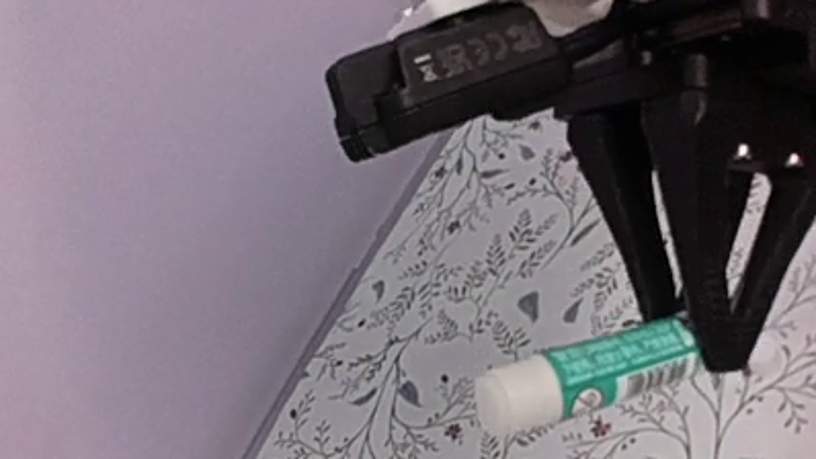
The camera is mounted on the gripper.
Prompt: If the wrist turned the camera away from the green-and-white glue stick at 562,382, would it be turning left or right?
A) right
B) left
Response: B

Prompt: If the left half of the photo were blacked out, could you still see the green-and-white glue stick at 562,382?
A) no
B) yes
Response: B

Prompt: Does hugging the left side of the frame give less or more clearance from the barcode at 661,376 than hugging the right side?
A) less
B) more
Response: B

